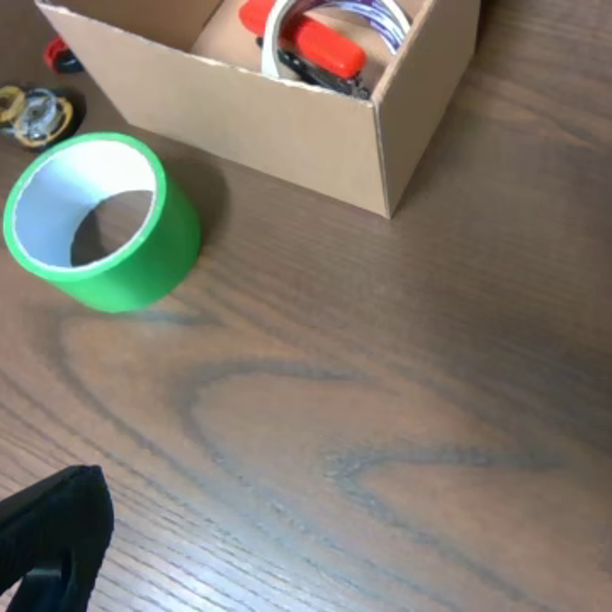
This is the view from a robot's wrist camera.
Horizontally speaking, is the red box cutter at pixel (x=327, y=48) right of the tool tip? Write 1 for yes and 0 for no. 0
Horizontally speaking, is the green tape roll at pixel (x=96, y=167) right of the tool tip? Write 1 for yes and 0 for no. 0
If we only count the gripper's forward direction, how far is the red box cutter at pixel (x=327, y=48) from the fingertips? 28 cm
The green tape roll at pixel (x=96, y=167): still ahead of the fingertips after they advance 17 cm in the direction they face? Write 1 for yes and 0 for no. 1
